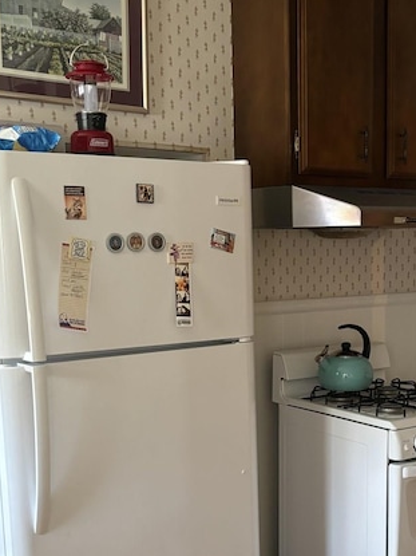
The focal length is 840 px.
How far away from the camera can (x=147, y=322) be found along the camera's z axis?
2309mm

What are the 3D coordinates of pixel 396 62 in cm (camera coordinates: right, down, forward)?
(66, -75, 300)

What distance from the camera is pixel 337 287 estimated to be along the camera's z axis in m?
3.34

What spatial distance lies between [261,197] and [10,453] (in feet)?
4.18

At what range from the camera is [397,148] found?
9.94 feet

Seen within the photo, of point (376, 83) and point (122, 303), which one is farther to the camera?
point (376, 83)

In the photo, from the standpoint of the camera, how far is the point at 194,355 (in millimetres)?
2397

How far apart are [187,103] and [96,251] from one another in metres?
0.95

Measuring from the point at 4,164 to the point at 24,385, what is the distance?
1.76 ft

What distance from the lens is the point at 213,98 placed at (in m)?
3.04

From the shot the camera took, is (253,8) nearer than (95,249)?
No

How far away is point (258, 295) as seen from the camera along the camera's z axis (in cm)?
313

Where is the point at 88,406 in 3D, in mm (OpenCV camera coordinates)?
(-309, 336, 2208)

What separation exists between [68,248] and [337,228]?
107cm

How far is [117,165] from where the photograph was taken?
2.27m

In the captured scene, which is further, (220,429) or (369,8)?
(369,8)

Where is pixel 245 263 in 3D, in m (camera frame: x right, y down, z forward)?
(0.11, -0.04, 2.50)

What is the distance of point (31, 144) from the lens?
230 cm

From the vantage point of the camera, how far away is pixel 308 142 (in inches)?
110

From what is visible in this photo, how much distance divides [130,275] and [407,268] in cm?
162

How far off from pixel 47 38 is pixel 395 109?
1.19 m
